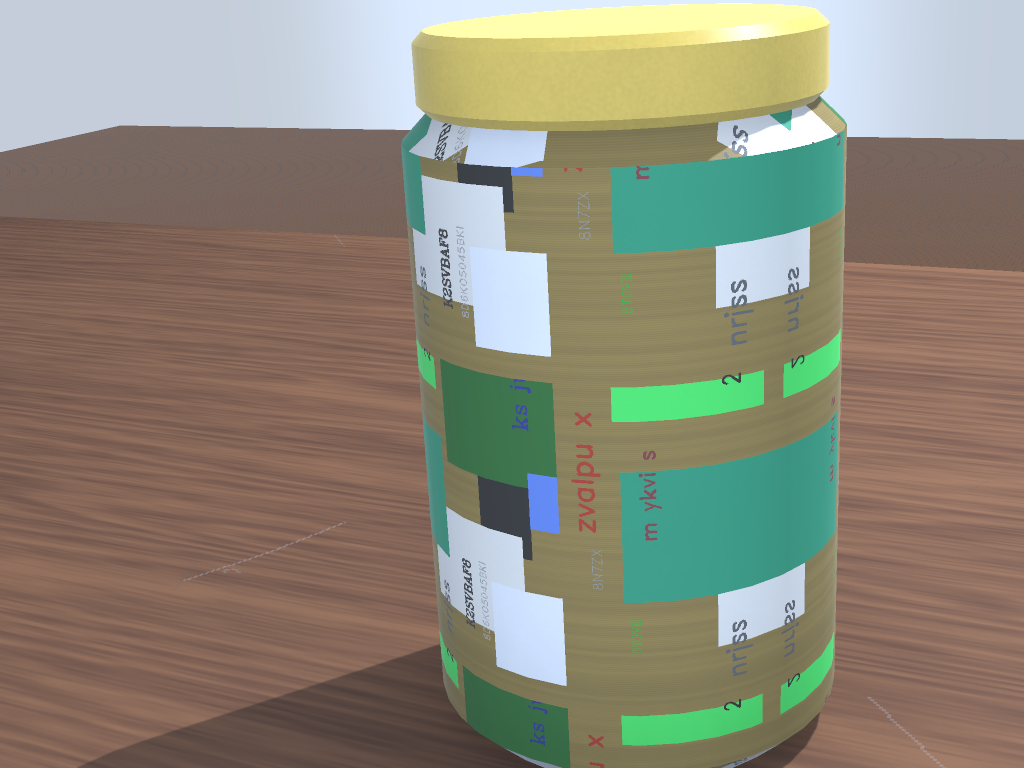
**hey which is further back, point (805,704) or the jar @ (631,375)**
Point (805,704).

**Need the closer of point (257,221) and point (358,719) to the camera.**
Point (358,719).

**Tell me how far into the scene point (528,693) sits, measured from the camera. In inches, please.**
Approximately 10.1 inches.

